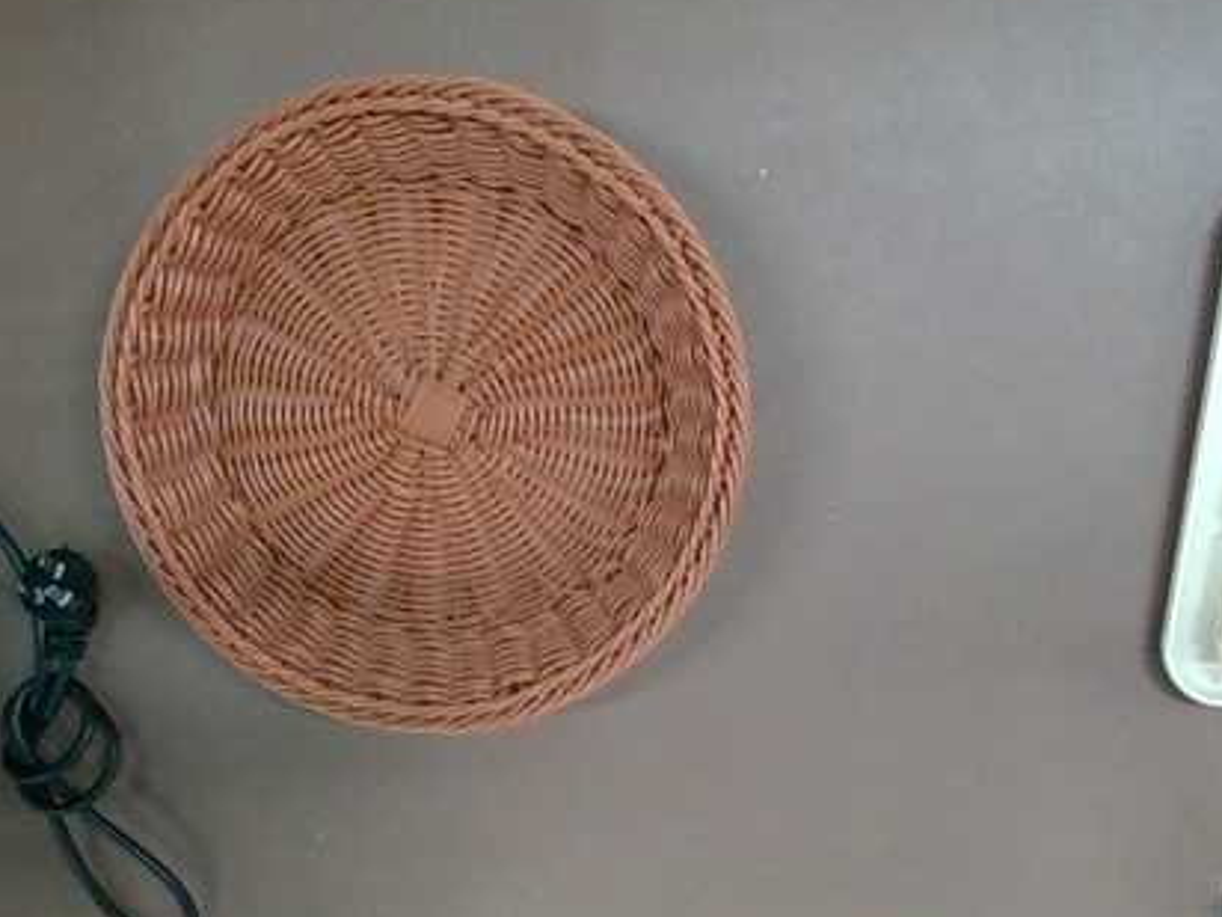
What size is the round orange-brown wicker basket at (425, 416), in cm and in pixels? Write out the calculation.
Real size ≈ 28.9 cm
Edge pixels: (425, 78), (425, 728)
Apparent size = 728 - 78 = 650 px
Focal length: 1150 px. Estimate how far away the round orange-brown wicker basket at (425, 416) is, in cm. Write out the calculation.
Depth = focal length · real size / apparent size = 1150 · 28.9 / 650 = 51.1 cm
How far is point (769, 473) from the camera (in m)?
0.58
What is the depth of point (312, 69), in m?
0.53
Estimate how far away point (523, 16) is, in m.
0.53
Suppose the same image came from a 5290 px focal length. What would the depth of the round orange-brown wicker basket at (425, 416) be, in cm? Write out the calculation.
Depth = focal length · real size / apparent size = 5290 · 28.9 / 650 = 235.2 cm
